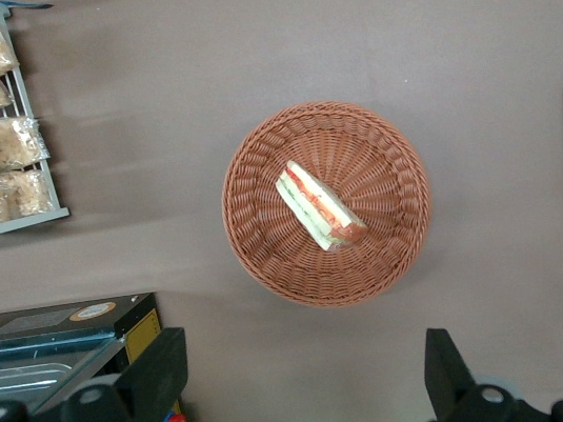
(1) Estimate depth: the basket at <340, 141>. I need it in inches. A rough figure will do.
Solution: 24
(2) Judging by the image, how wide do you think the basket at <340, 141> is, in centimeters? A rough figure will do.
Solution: 29
